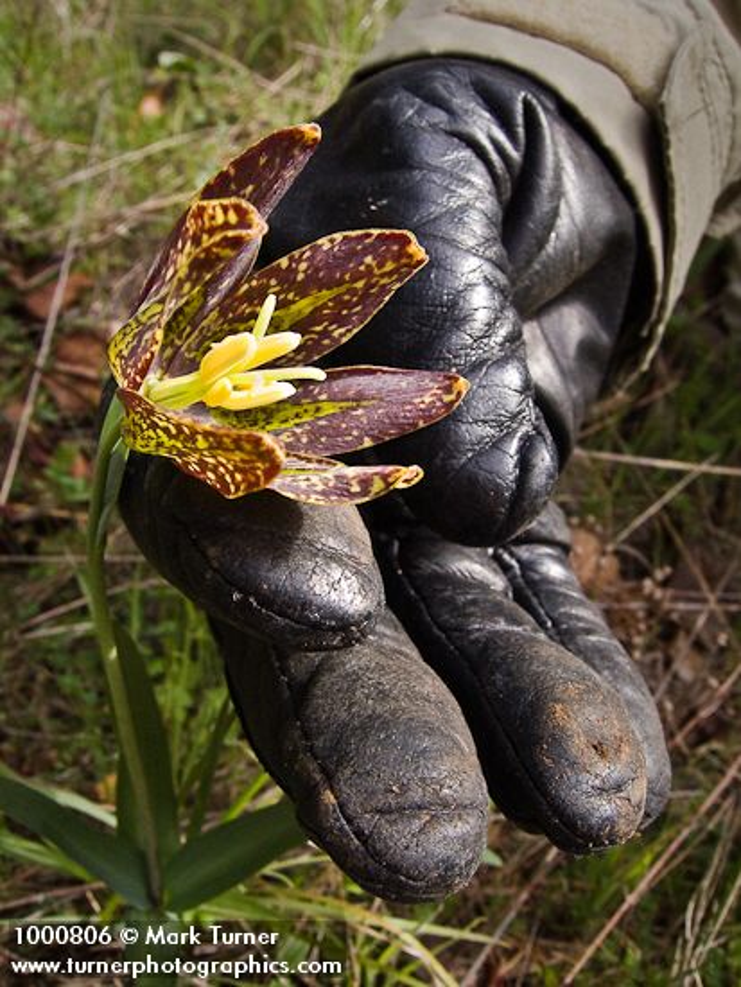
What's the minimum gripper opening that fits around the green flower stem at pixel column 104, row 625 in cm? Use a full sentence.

From the image, the width of the green flower stem at pixel column 104, row 625 is estimated at 0.3cm.

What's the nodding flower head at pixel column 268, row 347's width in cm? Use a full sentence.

The span of the nodding flower head at pixel column 268, row 347 from edge to edge is 5.9cm.

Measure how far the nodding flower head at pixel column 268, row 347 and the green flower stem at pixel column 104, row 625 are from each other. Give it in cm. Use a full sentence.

The distance from the nodding flower head at pixel column 268, row 347 to the green flower stem at pixel column 104, row 625 is 6.6cm.

